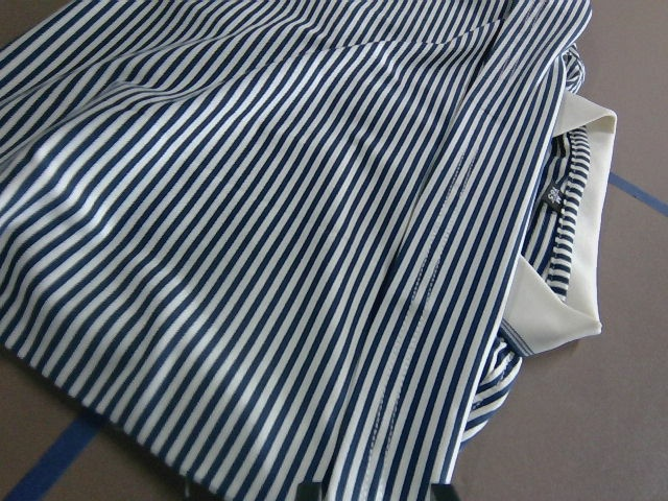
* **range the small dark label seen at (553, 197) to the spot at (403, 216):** 8.8 cm
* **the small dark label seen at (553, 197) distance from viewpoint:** 26.4 cm
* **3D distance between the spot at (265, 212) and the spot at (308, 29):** 14.1 cm
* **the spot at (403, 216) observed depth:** 24.4 cm
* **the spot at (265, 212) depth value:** 23.1 cm
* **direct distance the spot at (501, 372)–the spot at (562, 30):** 24.3 cm
